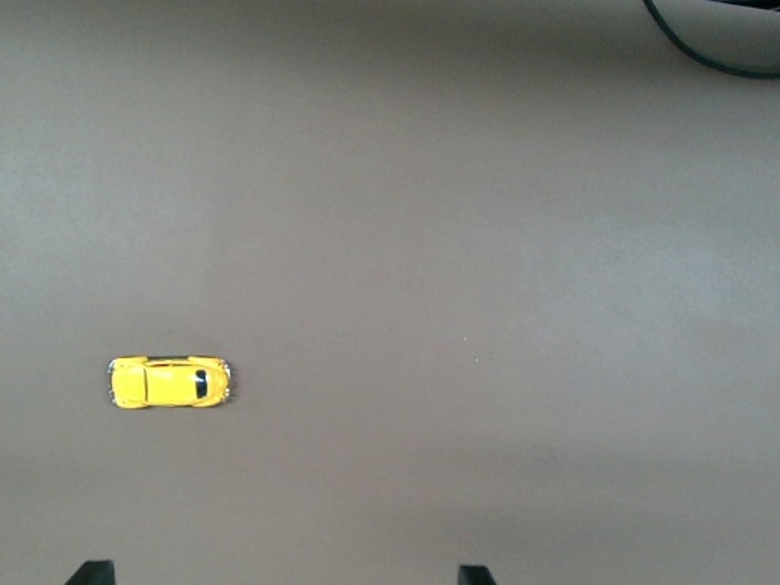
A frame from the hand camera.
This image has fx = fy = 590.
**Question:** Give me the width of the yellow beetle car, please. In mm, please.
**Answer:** 44 mm

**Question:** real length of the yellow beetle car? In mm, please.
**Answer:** 109 mm

